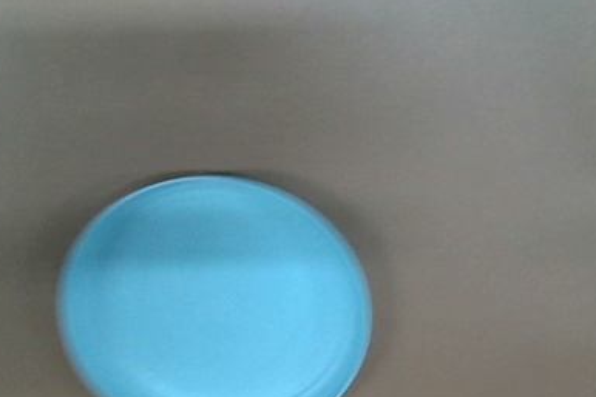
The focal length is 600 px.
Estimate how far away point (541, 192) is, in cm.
37.2
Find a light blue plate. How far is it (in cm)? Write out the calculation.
Pixel: (213, 301)
Edges: (59, 312), (369, 312)
Apparent size = 369 - 59 = 310 px
True size ~ 21.2 cm
Depth = focal length * true size / apparent size = 600 * 21.2 / 310 = 41.0 cm
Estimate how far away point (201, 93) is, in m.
0.354
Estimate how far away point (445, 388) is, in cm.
43.4
